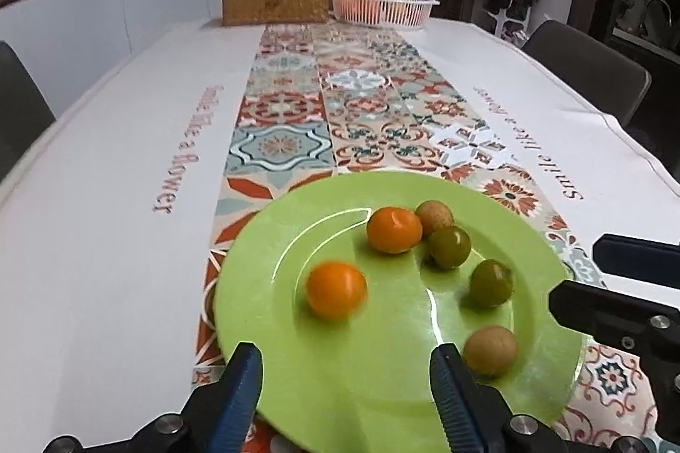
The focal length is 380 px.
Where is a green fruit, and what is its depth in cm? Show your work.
Pixel: (490, 290)
Endpoints: (491, 259), (491, 307)
Span in pixels = 307 − 259 = 48 px
Physical span ≈ 2.8 cm
Distance = focal length × physical span / span in pixels = 380 × 2.8 / 48 = 22.2 cm
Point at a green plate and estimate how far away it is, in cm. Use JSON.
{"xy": [344, 389], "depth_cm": 17.9}
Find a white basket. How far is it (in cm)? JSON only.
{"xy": [355, 3], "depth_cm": 74.1}
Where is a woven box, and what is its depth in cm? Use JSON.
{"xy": [255, 3], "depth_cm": 72.4}
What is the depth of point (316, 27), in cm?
73.7
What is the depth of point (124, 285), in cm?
22.5
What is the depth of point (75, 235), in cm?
25.5
